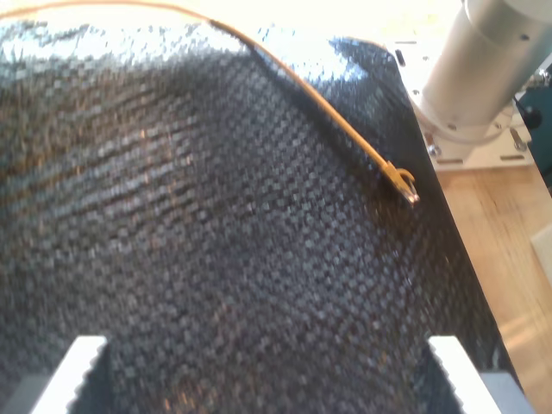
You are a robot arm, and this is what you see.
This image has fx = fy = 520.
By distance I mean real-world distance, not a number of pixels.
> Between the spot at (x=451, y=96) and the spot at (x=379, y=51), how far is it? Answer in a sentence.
The spot at (x=379, y=51) and the spot at (x=451, y=96) are 9.3 centimeters apart.
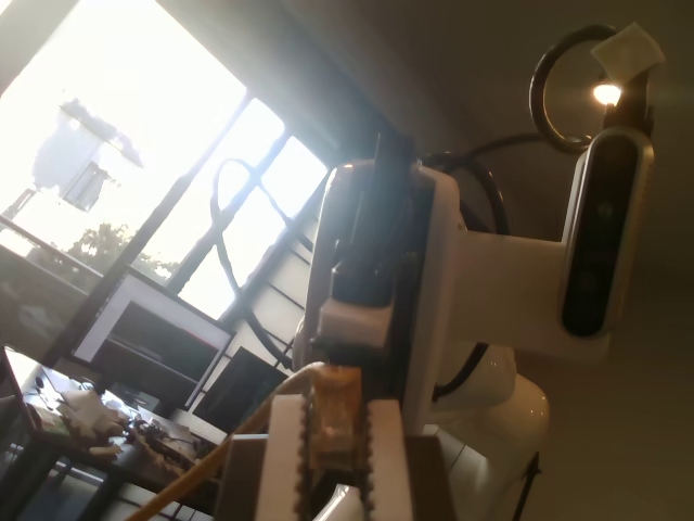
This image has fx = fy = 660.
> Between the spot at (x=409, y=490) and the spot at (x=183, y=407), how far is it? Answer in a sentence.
The spot at (x=183, y=407) and the spot at (x=409, y=490) are 257.2 centimeters apart.
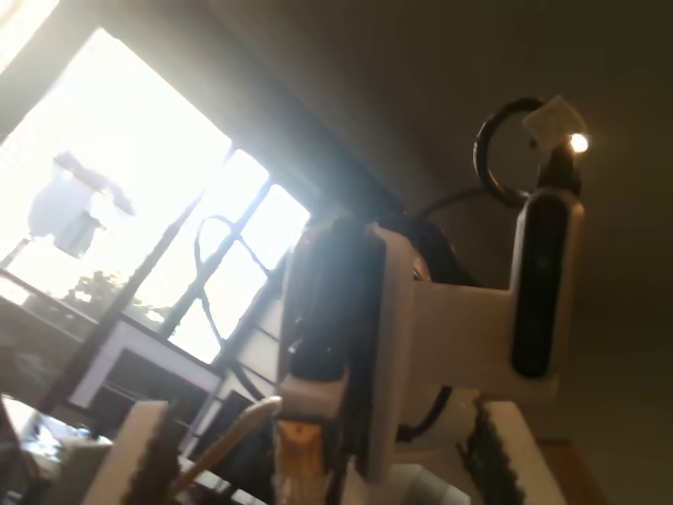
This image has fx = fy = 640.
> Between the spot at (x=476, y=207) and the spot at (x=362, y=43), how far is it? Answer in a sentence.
The spot at (x=362, y=43) and the spot at (x=476, y=207) are 101.4 centimeters apart.
